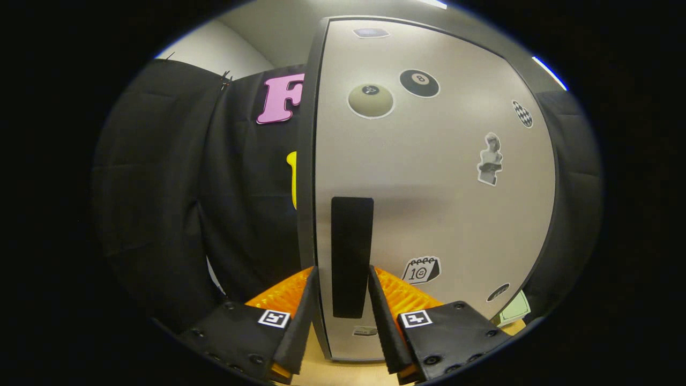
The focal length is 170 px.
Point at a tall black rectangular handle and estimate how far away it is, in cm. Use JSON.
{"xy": [351, 257], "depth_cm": 14.1}
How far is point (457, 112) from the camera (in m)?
0.130
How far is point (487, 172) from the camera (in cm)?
13.1
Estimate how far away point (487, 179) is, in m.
0.133
